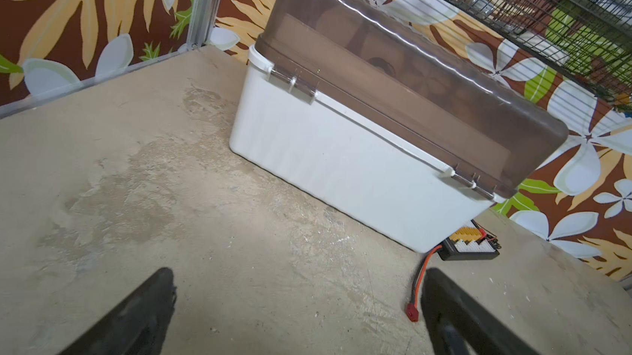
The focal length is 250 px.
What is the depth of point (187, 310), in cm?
19.4
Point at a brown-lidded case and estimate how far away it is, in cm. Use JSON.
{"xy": [353, 54], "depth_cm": 24.8}
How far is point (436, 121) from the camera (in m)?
0.26
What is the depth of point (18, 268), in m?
0.17
